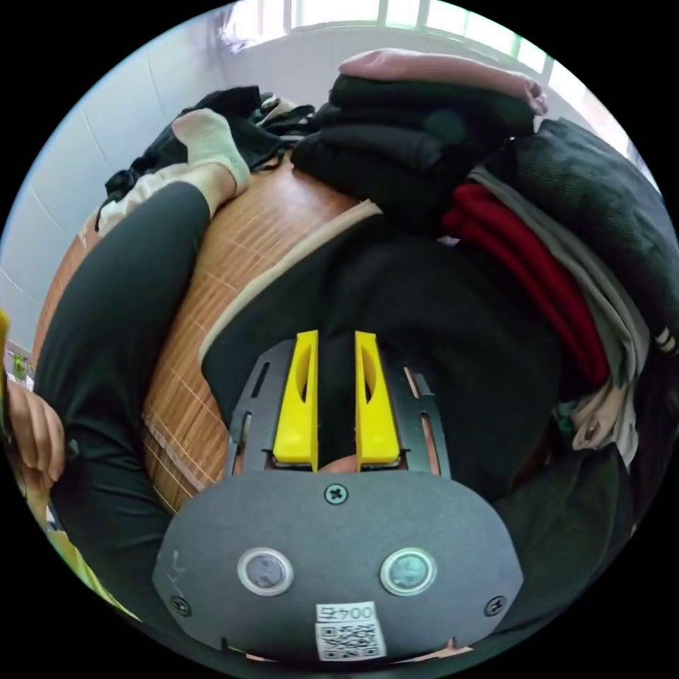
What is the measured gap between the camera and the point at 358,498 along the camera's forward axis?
0.139ft

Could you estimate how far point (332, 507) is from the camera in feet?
0.133

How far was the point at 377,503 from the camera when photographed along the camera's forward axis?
0.041 m

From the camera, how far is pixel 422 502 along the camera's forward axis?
4.0 centimetres

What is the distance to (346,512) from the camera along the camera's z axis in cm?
4.0
